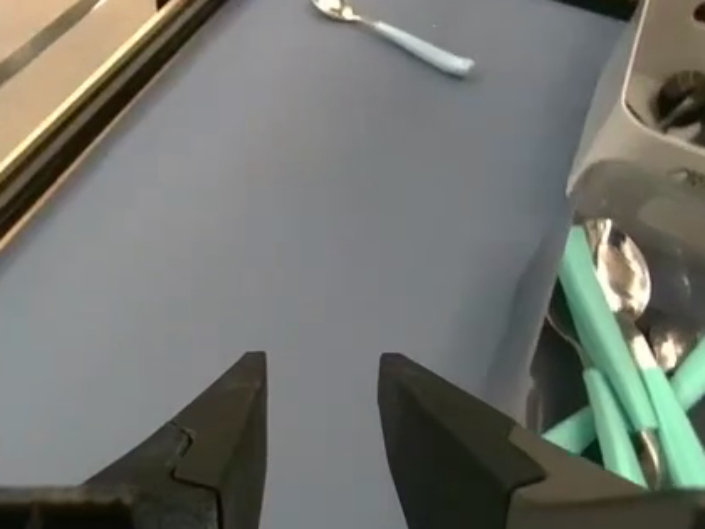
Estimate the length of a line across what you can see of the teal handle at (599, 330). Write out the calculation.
True span ≈ 9.9 cm
Edges: (565, 243), (639, 430)
Span in the image = √((639 − 565)² + (430 − 243)²) = 201 px
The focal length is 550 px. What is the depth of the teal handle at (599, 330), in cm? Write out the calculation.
Depth = focal length × true span ÷ span in the image = 550 × 9.9 ÷ 201 = 27.1 cm
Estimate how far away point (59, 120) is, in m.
0.362
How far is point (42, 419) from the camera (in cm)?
27.3
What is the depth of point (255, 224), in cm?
34.3
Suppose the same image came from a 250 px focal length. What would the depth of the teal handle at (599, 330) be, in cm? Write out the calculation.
Depth = focal length × true span ÷ span in the image = 250 × 9.9 ÷ 201 = 12.3 cm
